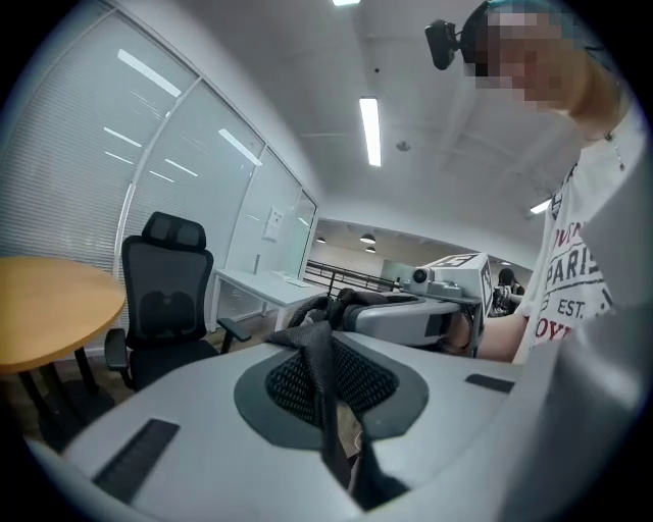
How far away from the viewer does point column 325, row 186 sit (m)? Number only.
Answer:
3.63
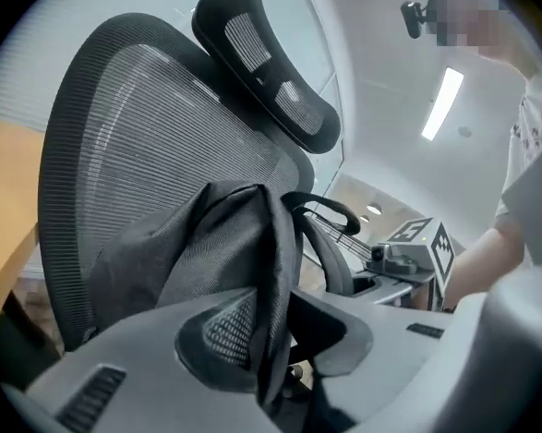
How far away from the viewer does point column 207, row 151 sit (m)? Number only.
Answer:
0.22
